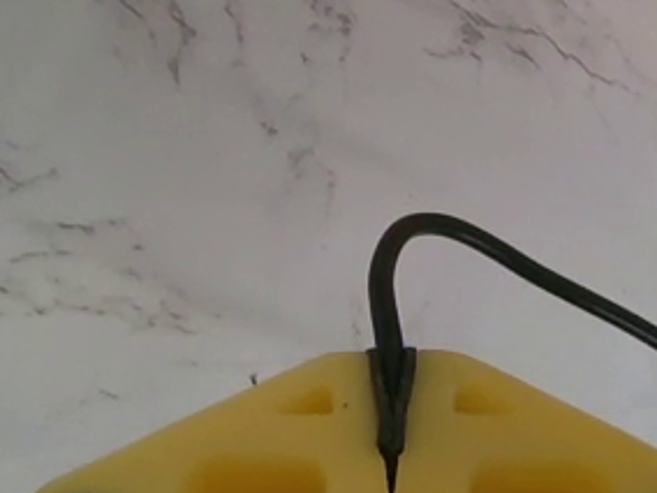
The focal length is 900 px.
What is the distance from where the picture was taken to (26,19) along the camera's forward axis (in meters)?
0.16

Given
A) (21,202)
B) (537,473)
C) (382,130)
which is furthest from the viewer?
(382,130)

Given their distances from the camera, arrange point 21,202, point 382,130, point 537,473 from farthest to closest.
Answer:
point 382,130
point 21,202
point 537,473

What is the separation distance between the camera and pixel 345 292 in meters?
0.19

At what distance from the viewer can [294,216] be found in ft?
0.59

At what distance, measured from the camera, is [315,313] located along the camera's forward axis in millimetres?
184

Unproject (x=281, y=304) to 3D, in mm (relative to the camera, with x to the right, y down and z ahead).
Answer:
(-9, 11, 182)

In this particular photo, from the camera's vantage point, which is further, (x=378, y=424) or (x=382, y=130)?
(x=382, y=130)

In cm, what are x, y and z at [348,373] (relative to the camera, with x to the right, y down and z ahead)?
(0.2, 1.2, 8.8)

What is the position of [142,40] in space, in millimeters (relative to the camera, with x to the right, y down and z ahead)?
(-35, -38, 167)

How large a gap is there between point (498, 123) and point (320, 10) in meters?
0.05

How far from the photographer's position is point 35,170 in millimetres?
163

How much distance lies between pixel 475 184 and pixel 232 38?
0.06 meters

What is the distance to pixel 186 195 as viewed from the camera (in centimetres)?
17.3

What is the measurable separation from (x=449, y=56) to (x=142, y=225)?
0.240 ft

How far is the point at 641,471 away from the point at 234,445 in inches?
1.27

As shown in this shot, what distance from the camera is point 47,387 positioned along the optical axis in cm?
16.8

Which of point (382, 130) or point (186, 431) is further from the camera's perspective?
point (382, 130)

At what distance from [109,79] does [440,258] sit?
77 mm

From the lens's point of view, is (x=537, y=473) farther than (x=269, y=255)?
No

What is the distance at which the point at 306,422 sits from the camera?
79 millimetres

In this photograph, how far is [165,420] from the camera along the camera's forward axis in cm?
17.6

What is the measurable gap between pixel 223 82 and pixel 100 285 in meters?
0.04
